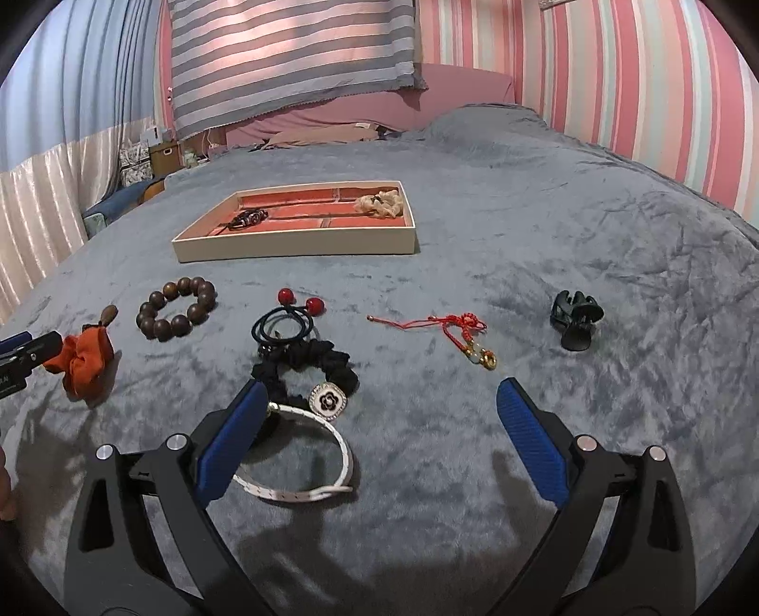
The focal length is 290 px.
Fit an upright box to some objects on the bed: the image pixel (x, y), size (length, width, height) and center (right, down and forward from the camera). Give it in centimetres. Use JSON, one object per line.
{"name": "red string bracelet", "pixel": [470, 324], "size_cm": [10.6, 4.3, 1.9], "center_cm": [4.8, 1.2, 23.0]}

